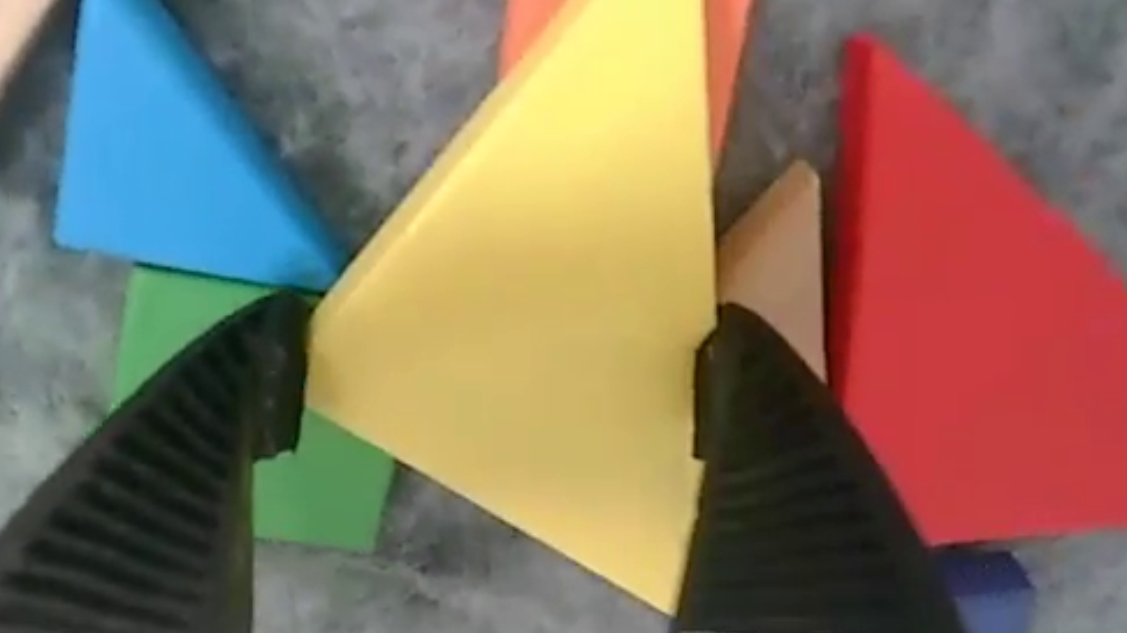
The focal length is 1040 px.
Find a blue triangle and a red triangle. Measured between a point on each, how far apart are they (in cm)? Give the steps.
Blue triangle: at (165, 156), depth ≈ 11.3 cm
Red triangle: at (989, 309), depth ≈ 12.2 cm
Offset in the image plane ≈ 9.5 cm
Depth offset = 12.2 − 11.3 = 0.9 cm
Distance = √(offset in the image plane² + depth offset²) = √(9.5² + 0.9²) = 9.5 cm
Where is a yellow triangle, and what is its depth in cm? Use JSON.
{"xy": [583, 170], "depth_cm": 10.8}
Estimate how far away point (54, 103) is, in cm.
11.9
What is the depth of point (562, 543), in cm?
12.4
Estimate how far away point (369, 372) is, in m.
0.115
